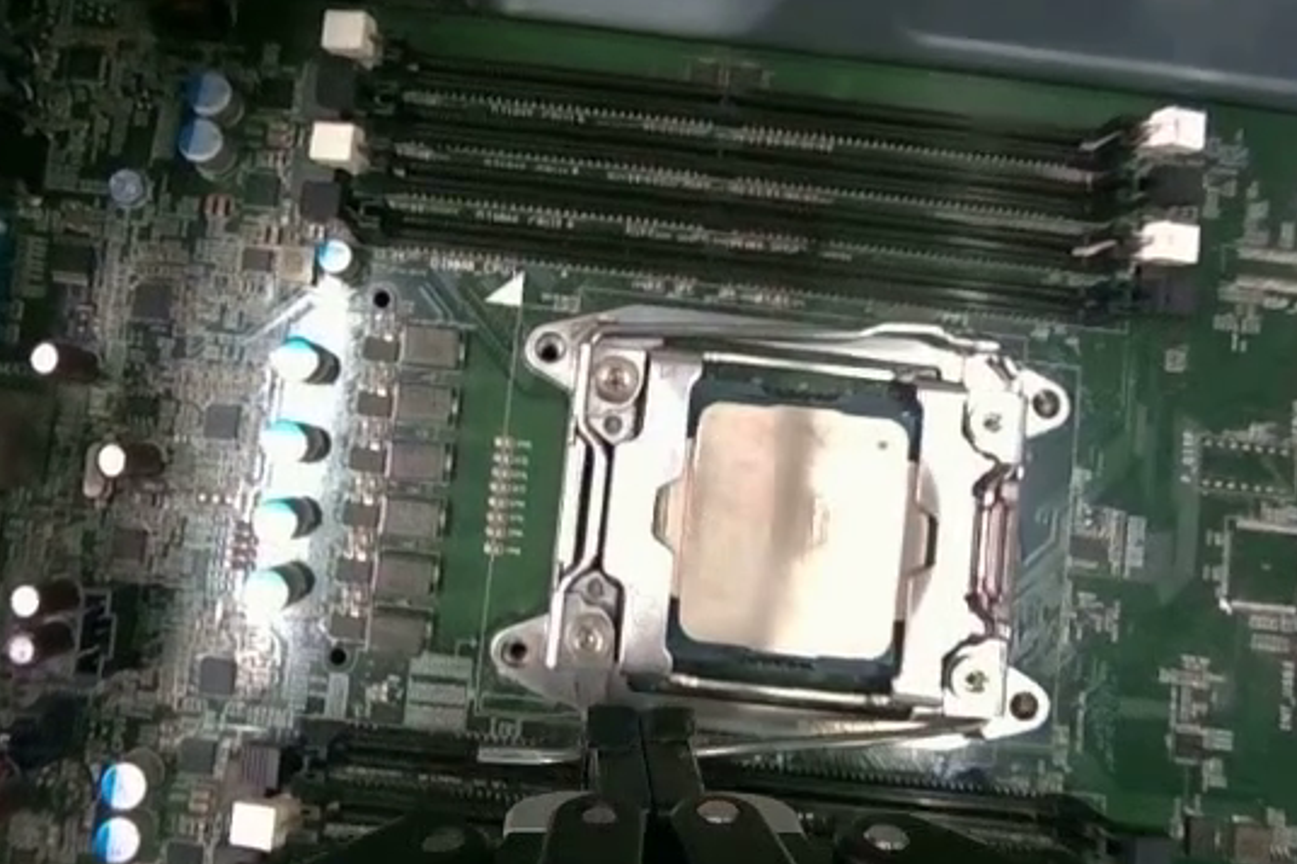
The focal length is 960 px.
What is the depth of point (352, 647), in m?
0.17
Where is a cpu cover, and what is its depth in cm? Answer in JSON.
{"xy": [618, 490], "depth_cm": 17.2}
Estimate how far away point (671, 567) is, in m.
0.17
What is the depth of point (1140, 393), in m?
0.18
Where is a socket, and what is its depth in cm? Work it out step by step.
Pixel: (821, 703)
Edges: (559, 510), (1016, 542)
Apparent span = sqrt((1016 - 559)^2 + (542 - 510)^2) = 458 px
True span: about 8.3 cm
Depth = focal length * true span / apparent span = 960 * 8.3 / 458 = 17.4 cm
